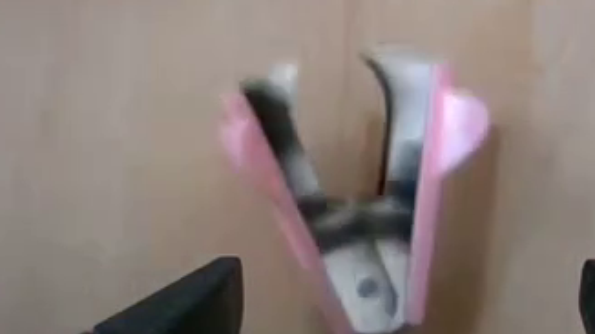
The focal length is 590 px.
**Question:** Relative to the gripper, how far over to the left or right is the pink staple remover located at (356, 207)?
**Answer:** 1.1 cm left

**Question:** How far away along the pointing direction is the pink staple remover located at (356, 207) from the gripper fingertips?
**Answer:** 1.2 cm

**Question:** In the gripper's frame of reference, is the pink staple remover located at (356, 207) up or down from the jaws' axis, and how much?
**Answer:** 1.3 cm up

